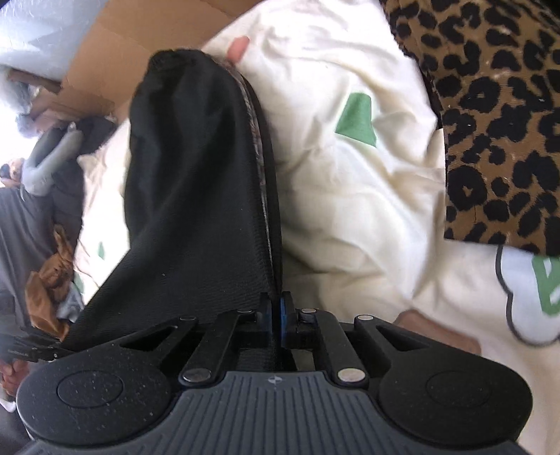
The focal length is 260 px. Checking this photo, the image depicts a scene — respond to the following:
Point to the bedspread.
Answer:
(350,194)

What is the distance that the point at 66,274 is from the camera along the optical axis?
549 mm

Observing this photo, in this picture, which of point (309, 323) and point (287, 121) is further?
point (287, 121)

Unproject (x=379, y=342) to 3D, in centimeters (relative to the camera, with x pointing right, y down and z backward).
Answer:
(2.9, 3.3, -6.8)

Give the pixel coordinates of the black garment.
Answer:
(194, 194)

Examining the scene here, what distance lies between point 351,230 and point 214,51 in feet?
1.143

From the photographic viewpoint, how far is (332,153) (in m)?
0.195

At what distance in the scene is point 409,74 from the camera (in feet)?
0.518

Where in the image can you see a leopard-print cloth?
[498, 120]

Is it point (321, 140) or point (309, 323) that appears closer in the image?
point (309, 323)

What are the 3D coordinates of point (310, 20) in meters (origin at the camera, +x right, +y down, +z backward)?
(0.036, -0.234, -0.228)

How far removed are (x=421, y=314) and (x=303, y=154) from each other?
14.9cm

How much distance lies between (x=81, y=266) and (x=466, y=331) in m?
0.754

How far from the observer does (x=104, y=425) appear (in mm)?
33

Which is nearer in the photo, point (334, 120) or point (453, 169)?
point (453, 169)

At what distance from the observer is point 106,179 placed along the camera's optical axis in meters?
0.506

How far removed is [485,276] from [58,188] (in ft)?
2.784

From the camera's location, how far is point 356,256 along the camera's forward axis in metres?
0.168

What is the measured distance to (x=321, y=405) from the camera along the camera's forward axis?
4.6 cm

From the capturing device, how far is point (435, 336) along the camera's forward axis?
13.2 cm

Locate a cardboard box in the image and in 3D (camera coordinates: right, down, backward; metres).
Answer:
(113, 67), at (-0.395, -0.389, -0.452)
